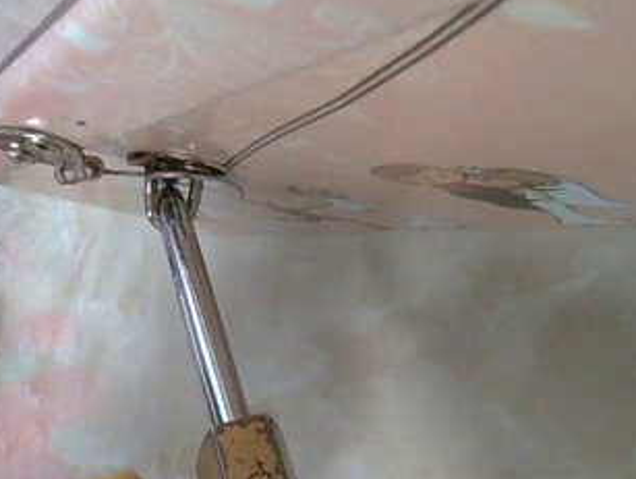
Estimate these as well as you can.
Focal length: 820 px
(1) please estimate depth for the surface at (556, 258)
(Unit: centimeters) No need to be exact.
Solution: 13 centimeters
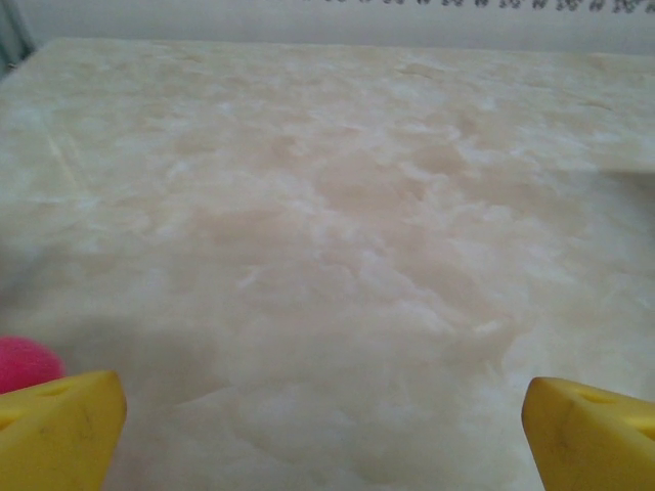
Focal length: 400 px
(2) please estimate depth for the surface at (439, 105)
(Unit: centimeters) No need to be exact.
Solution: 34 centimeters
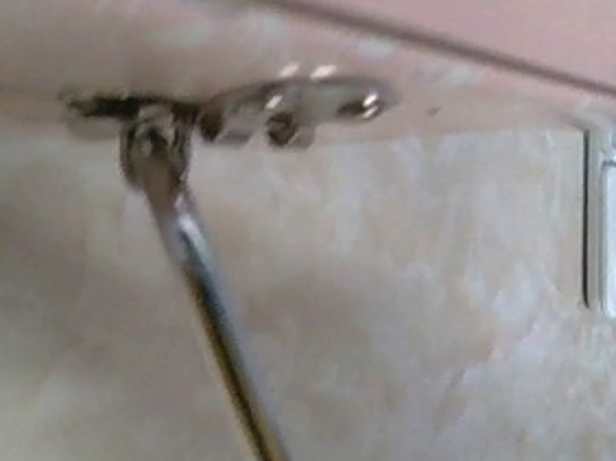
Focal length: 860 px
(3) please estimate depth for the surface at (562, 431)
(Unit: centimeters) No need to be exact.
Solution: 37 centimeters
